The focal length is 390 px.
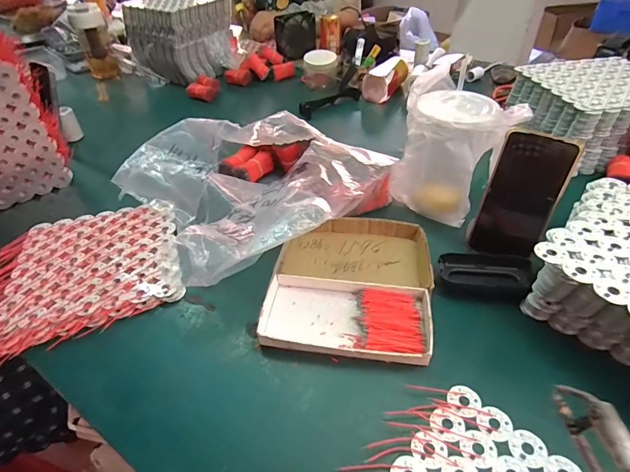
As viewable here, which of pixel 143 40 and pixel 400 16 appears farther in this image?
pixel 400 16

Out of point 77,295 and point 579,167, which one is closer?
point 77,295

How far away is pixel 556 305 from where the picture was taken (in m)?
0.420

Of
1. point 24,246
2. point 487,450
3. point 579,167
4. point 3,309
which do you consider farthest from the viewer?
point 579,167

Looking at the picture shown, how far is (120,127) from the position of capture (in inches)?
37.43

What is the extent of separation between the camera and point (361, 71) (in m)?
0.948

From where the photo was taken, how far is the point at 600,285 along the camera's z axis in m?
0.362

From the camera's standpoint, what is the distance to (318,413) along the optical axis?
379 millimetres

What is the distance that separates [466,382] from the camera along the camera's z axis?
0.393 m

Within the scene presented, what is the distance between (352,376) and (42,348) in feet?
1.163

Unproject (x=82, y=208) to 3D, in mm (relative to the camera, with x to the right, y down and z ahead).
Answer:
(-425, -51, 704)

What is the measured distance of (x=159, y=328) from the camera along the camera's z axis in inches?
18.13

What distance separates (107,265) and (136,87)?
0.738m

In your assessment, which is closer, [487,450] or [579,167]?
[487,450]

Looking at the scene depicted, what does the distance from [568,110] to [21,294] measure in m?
0.845

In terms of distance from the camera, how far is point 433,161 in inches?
20.55

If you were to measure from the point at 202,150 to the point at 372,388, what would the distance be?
40.6cm

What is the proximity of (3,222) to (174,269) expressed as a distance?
0.367 metres

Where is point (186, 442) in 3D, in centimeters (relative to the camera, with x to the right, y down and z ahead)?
(-12.2, 19.6, 36.5)

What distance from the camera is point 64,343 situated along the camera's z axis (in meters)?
0.447

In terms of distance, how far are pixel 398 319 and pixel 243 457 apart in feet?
0.695

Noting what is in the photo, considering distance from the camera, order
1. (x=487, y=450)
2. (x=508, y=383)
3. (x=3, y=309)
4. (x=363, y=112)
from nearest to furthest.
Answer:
(x=487, y=450)
(x=508, y=383)
(x=3, y=309)
(x=363, y=112)

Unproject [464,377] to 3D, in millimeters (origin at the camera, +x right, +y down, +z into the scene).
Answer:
(153, 145, 396)
